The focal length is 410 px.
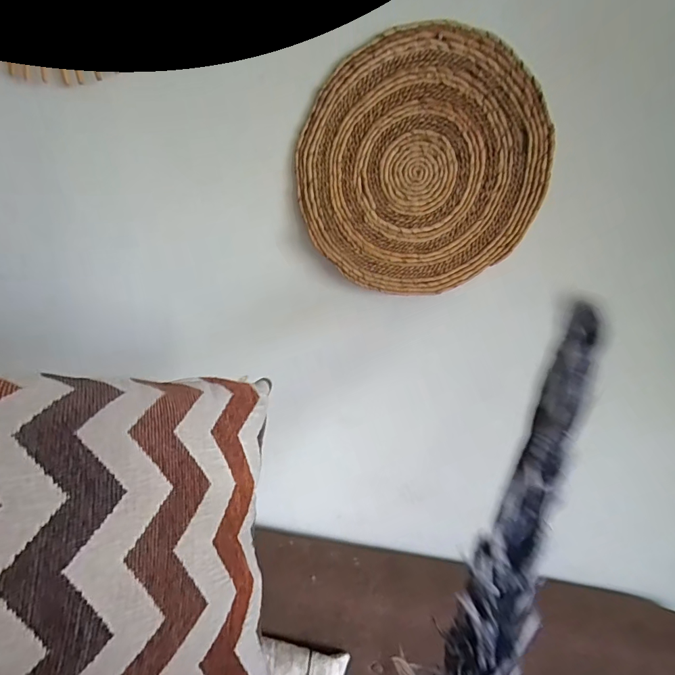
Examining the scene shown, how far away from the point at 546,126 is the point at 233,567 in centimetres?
65.8

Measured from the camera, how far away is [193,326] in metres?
0.820

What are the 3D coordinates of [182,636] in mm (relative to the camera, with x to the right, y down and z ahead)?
(-110, 213, 293)

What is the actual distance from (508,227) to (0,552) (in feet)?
2.181

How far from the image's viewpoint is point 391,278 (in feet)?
2.149

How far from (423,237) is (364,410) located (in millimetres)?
349

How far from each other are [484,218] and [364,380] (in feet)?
1.178

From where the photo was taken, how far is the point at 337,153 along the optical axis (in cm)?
61.9

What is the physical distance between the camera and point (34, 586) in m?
0.243

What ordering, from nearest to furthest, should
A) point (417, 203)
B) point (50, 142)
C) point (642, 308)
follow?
1. point (417, 203)
2. point (50, 142)
3. point (642, 308)

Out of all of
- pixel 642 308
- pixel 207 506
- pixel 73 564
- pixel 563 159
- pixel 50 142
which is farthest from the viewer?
pixel 563 159

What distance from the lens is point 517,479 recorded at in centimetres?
38.7

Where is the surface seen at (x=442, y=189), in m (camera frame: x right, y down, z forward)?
(0.157, -0.222, 0.616)

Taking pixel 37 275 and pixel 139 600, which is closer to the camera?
pixel 139 600

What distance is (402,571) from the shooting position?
31.36 inches

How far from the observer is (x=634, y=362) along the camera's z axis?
1.013m

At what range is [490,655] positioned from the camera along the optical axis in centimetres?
34.4

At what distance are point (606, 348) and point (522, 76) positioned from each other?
761mm

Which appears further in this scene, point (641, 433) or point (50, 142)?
point (641, 433)

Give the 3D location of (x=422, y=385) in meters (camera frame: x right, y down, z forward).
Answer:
(0.157, 0.089, 0.761)

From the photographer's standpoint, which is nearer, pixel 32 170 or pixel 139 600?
pixel 139 600

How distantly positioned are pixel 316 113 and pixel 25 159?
513 millimetres

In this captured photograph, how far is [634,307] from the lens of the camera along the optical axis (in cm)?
97.1
